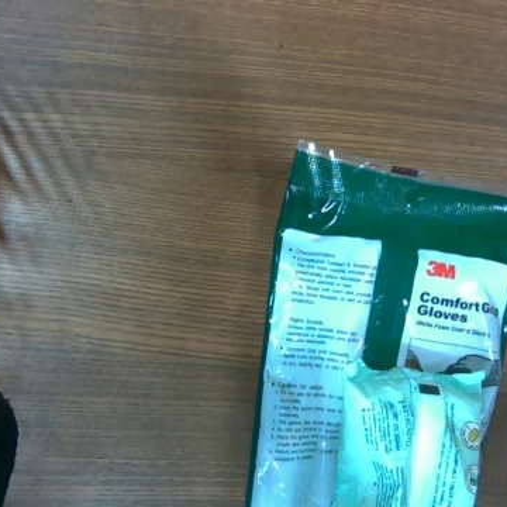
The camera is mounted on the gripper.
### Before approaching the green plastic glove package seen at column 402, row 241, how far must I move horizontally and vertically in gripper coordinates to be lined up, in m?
right: 0.065, down: 0.025

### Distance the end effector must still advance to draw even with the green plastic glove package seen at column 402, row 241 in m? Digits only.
0.143

